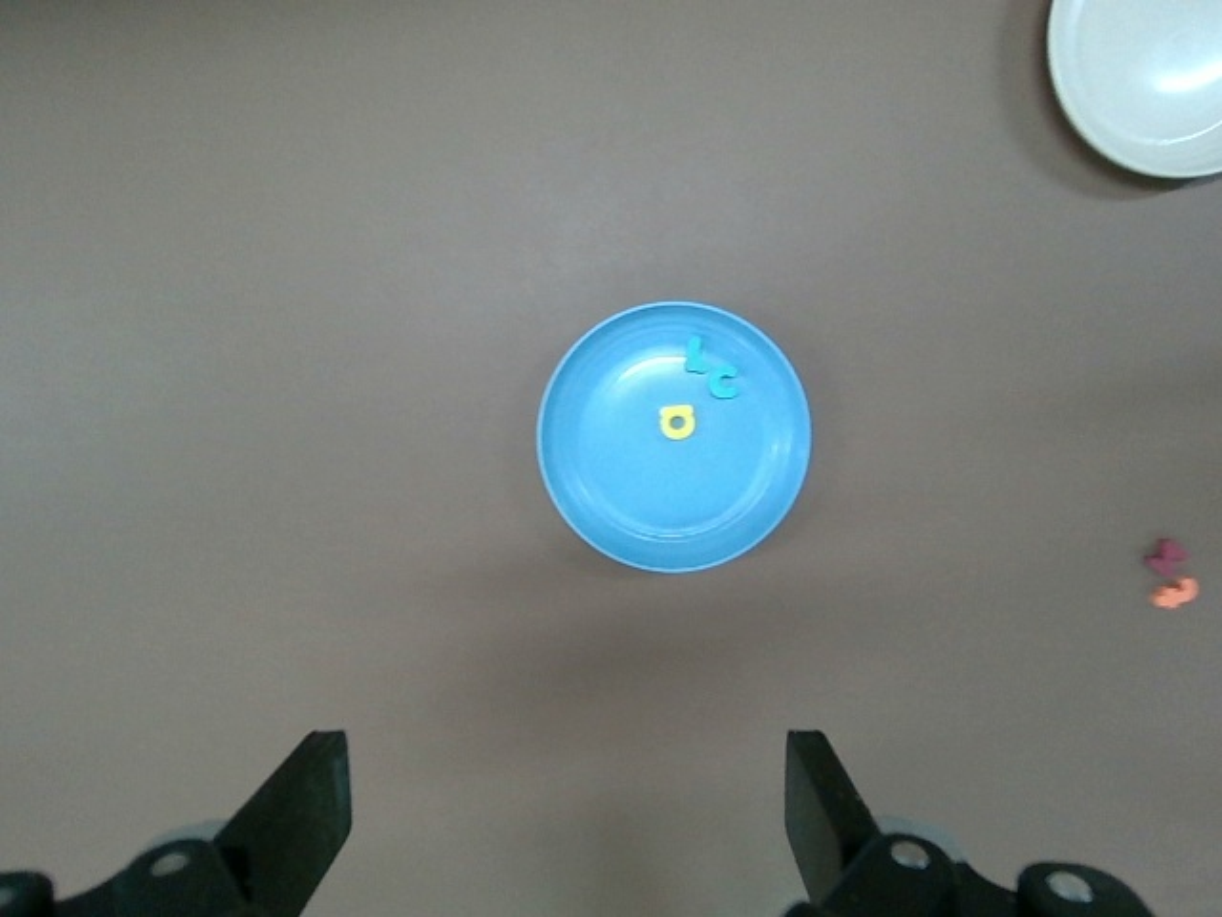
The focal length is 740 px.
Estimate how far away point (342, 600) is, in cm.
58.0
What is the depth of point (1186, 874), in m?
0.602
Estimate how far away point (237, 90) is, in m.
0.530
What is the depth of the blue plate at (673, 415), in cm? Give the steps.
True size ≈ 19.7 cm
Edge pixels: (578, 533), (770, 341)
Size in the image = √((770 − 578)² + (533 − 341)²) = 272 px
Distance = focal length × true size ÷ size in the image = 740 × 19.7 ÷ 272 = 53.6 cm
